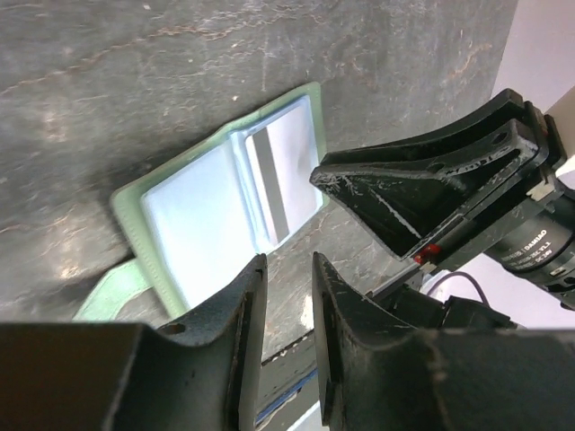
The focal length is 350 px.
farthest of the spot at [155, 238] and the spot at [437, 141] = spot at [437, 141]
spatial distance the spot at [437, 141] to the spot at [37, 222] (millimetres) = 208
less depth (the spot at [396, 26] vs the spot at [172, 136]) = spot at [172, 136]
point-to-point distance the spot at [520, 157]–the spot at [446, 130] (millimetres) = 58
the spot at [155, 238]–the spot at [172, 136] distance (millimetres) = 53
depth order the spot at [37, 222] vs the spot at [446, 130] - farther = spot at [446, 130]
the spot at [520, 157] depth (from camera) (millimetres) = 161
